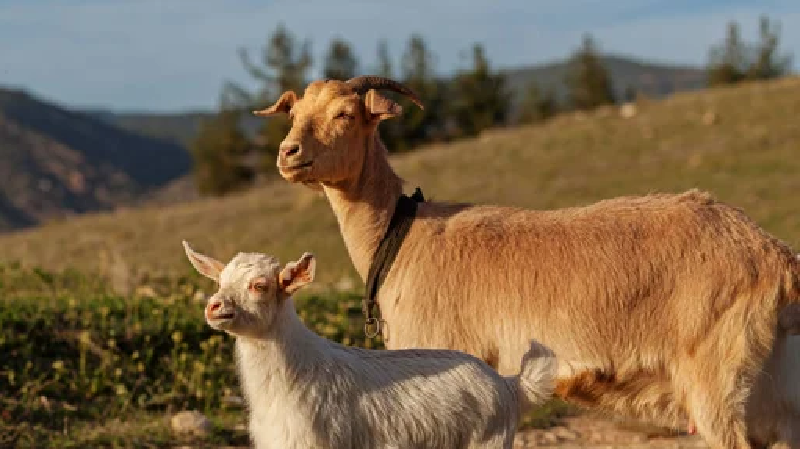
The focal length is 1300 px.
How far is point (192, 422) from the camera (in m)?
9.250
